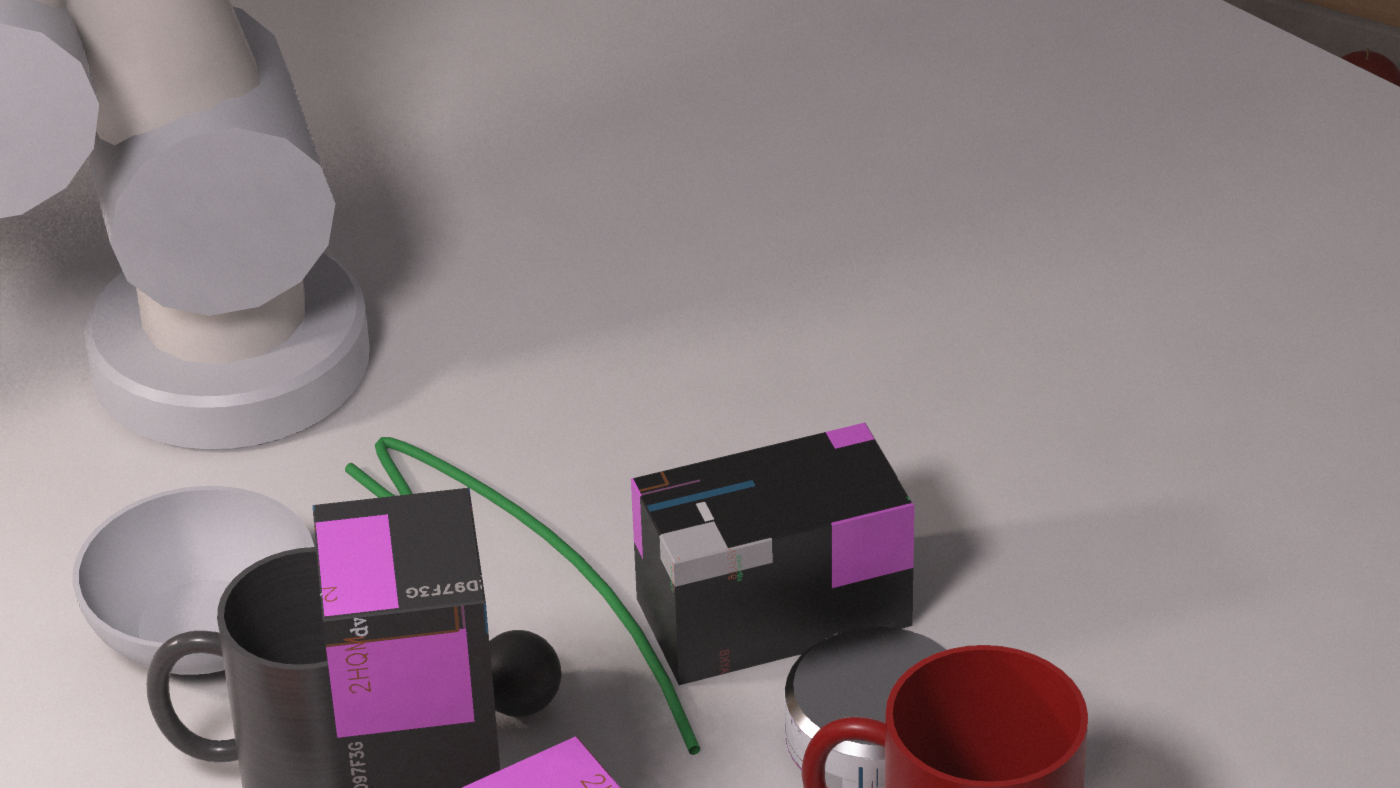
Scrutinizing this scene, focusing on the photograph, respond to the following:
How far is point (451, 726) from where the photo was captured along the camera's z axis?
1455mm

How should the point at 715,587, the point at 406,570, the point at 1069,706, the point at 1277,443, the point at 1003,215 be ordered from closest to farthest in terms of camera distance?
the point at 406,570 → the point at 1069,706 → the point at 715,587 → the point at 1277,443 → the point at 1003,215

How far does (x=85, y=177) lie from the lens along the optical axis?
6.580 ft

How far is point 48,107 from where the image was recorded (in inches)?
64.96

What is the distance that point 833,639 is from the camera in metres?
1.65

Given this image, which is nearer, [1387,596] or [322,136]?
[1387,596]

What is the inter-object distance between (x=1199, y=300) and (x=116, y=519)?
22.72 inches

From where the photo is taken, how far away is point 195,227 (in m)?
1.74

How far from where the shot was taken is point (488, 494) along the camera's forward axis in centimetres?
178.1

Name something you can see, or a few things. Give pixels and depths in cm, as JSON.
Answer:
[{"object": "box", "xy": [772, 551], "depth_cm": 164.6}, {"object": "ball", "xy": [523, 672], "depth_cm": 164.0}]

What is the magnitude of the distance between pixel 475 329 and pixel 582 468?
0.420 feet

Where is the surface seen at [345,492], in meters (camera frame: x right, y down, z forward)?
(-0.176, 0.049, 1.792)

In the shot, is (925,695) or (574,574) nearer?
(925,695)

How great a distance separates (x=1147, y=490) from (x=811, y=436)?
0.619ft

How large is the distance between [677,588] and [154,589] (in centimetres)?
26.6

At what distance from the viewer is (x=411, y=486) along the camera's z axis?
179.5 centimetres

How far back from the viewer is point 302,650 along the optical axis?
5.331 feet

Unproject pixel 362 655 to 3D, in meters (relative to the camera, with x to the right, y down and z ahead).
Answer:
(-0.133, 0.103, 1.424)
